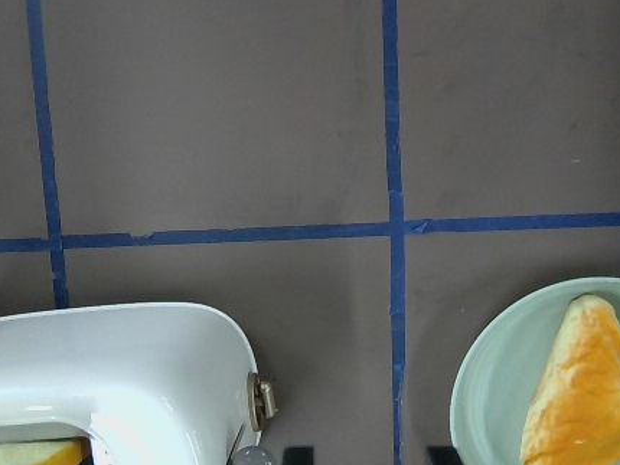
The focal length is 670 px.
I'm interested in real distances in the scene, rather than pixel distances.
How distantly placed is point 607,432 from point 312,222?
24.5 centimetres

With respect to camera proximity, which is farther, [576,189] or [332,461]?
[332,461]

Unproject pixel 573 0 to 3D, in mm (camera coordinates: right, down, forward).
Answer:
(177, -156, 446)

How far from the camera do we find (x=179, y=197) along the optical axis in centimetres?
47.8

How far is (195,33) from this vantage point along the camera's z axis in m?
0.460

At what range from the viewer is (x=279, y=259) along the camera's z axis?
48.1 cm

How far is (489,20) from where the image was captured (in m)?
0.450

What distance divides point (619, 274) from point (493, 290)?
0.090 meters

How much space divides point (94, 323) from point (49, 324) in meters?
0.032

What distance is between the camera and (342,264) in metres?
0.480

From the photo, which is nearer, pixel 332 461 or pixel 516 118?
pixel 516 118

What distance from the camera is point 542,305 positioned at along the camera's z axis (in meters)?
0.468

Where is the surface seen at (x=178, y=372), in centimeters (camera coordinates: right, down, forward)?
(-7.1, 7.6, 36.1)

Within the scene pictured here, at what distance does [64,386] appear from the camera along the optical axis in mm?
336

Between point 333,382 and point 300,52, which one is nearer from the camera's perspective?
point 300,52

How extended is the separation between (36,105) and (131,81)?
0.229 ft

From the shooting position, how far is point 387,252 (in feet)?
1.564

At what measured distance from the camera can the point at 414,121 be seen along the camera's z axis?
46.2cm

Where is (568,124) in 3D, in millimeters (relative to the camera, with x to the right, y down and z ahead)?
(179, -75, 458)

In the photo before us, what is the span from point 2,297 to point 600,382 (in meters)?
0.426

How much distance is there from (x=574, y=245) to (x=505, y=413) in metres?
0.133
